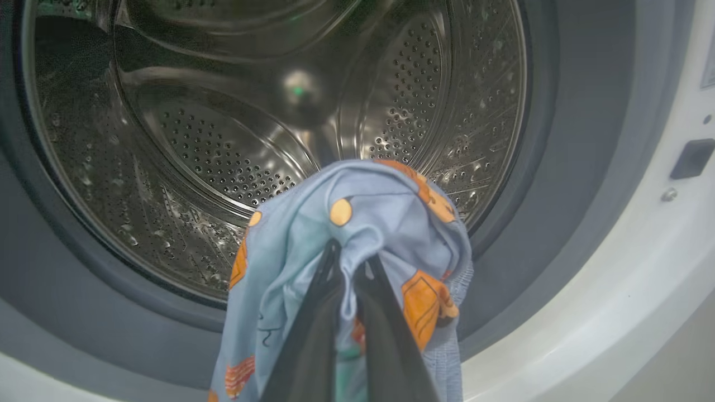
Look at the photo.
* **range to pixel (118, 309):** 15 centimeters
* **steel drum pixel:** (223, 139)
* **grey gasket position in the image:** (535, 167)
* **pixel (617, 29) distance from viewpoint:** 10 centimeters
